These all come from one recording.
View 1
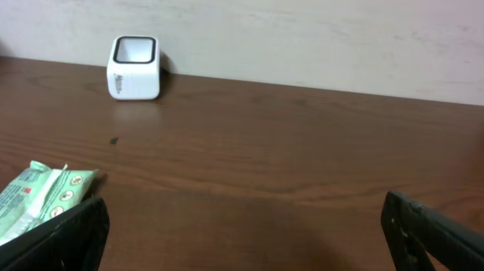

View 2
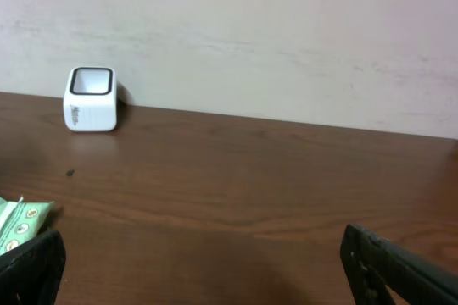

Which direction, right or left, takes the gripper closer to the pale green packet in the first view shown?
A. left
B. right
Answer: A.
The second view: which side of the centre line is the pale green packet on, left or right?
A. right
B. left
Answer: B.
